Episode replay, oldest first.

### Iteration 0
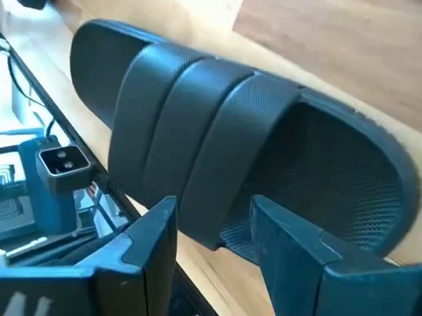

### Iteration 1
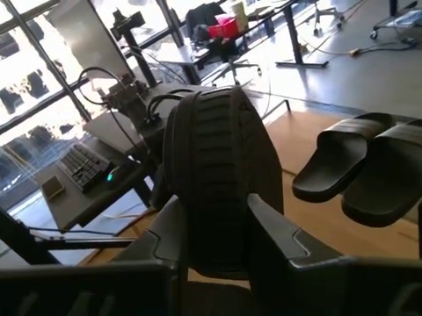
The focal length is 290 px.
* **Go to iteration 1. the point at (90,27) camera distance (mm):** 926
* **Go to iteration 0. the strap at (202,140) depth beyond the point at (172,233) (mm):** 50
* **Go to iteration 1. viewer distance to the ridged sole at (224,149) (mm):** 92
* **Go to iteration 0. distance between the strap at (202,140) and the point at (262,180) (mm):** 41
